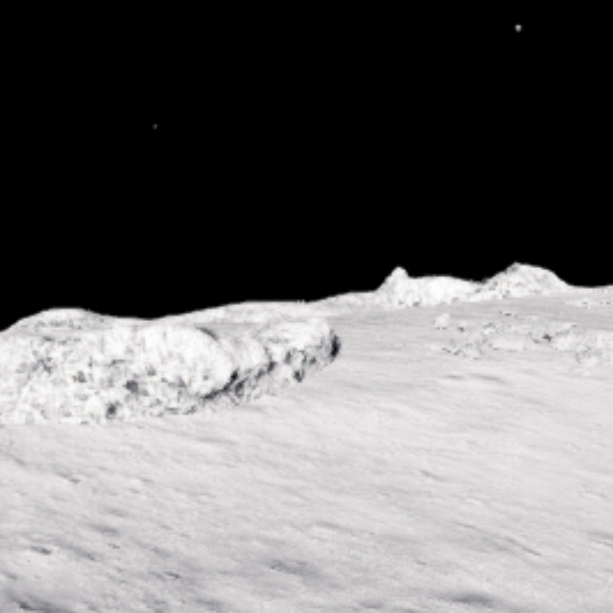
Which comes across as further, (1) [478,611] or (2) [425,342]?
(2) [425,342]

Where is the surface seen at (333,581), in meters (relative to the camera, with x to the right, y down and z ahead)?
(0.38, 4.28, 11.07)

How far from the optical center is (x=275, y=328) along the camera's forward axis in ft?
80.9

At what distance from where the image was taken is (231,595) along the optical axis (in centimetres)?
1010

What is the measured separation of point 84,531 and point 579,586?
820cm

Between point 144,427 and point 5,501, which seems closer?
point 5,501

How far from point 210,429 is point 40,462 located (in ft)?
15.8

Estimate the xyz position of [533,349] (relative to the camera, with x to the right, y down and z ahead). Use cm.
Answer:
(802, 178, 2816)

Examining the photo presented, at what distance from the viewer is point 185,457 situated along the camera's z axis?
55.5 ft

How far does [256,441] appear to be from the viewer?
18390 millimetres

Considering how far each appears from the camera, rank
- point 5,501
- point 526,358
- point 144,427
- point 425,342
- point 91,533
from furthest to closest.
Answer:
point 425,342 > point 526,358 > point 144,427 > point 5,501 > point 91,533

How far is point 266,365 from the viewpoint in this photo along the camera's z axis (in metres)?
22.0

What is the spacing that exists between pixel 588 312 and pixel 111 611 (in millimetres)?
31454

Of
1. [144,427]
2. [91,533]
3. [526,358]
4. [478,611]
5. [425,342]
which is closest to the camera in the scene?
[478,611]

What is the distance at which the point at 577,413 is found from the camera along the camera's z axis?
21917 millimetres

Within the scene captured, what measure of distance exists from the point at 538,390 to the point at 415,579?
13298 millimetres

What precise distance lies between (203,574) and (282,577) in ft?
4.00

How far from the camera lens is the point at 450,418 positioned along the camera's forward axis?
68.9 feet

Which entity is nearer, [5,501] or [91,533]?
[91,533]

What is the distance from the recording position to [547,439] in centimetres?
1979

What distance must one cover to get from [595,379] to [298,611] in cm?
1774

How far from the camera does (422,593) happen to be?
11088mm

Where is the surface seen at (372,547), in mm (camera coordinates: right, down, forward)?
(1097, 4234, 12637)
